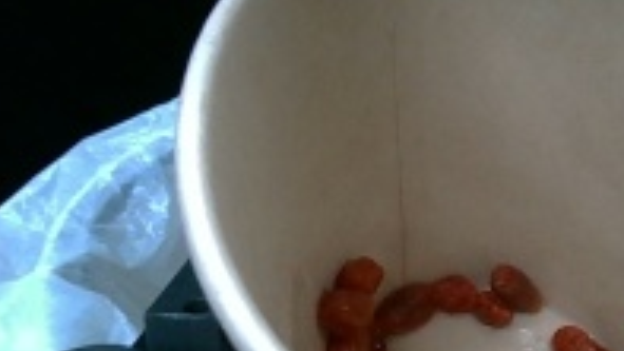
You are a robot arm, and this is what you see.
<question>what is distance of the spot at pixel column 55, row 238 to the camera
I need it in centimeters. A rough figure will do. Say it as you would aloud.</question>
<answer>Twenty centimetres</answer>
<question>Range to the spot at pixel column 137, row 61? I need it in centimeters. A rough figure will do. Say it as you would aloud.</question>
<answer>One hundred centimetres</answer>
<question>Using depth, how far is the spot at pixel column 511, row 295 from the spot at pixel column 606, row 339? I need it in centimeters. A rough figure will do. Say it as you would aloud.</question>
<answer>Two centimetres</answer>
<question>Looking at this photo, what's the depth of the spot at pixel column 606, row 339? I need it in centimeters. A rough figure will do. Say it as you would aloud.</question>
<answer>Thirteen centimetres</answer>
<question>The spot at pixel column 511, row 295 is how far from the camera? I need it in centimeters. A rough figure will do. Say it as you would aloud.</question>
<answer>Fifteen centimetres</answer>
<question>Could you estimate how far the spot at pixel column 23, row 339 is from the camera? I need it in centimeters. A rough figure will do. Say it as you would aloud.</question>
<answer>Seventeen centimetres</answer>
